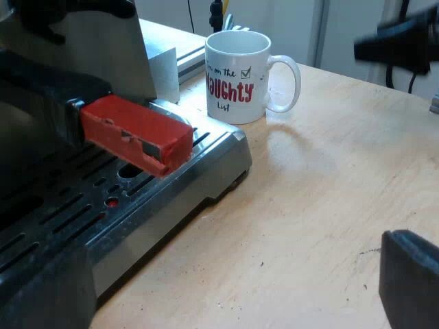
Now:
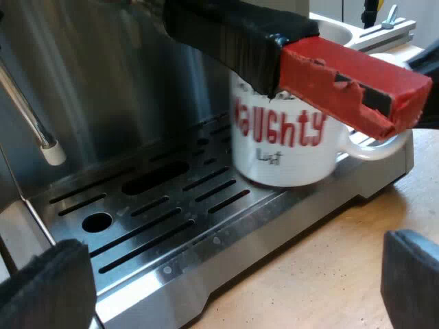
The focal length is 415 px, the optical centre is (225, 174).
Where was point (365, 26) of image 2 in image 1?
[214, 30]
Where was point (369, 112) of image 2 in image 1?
[148, 158]
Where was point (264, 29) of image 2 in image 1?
[63, 95]
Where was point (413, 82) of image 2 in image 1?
[176, 133]
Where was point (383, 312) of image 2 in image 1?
[236, 293]
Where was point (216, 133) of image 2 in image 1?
[70, 161]
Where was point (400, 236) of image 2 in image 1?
on the gripper
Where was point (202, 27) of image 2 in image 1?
[13, 91]
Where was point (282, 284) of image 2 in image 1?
[150, 290]
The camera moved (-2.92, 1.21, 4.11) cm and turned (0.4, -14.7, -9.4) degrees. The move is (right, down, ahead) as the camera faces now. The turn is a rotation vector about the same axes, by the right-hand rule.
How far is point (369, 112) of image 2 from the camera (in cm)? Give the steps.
Match in image 1: (148, 158)
Lens distortion: small
Corrected for the turn = (148, 158) rotated by (-0.4, 14.7, 9.4) degrees = (258, 158)
Disparity in x = 258 - 369 = -111 px
Pixels from centre = 258 - 225 = 33 px
Depth = (focal length * move right - pixels from centre * move ahead) / disparity = (415 * (-2.92) - 33 * 4.11) / (-111) = (-1211.8 - 135.63) / (-111) = -1347.43 / (-111) = 12.1 cm
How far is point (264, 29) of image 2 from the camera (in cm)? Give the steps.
Match in image 1: (63, 95)
Lens distortion: small
Corrected for the turn = (63, 95) rotated by (-0.4, 14.7, 9.4) degrees = (190, 87)
Disparity in x = 190 - 264 = -74 px
Pixels from centre = 190 - 225 = -35 px
Depth = (focal length * move right - pixels from centre * move ahead) / disparity = (415 * (-2.92) - (-35) * 4.11) / (-74) = (-1211.8 - (-143.85)) / (-74) = -1067.95 / (-74) = 14.4 cm
